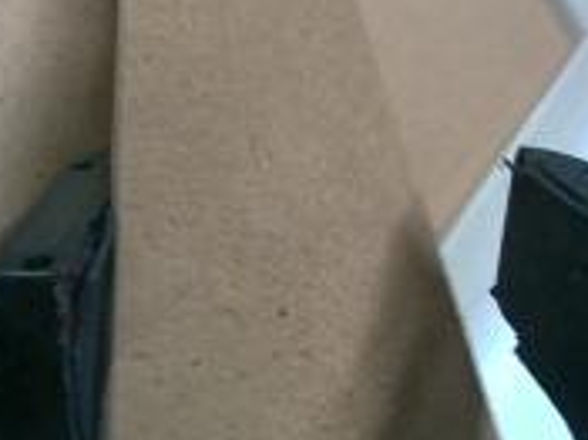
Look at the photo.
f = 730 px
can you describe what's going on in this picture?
it's a blurry close-up dominated by a flat tan board with small dark specks, running down the middle of the view. dark gripper parts show at the left and right edges. more tan surfaces are behind it, with a pale, bright area on the right.

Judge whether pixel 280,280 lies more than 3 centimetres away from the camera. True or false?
True.

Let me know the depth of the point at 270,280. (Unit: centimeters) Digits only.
8.6

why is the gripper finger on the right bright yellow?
it's not yellow, it's black

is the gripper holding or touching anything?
a flat tan board is between the jaws, but it's not clear if they're actually gripping it.

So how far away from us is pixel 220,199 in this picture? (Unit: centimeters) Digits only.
9.1

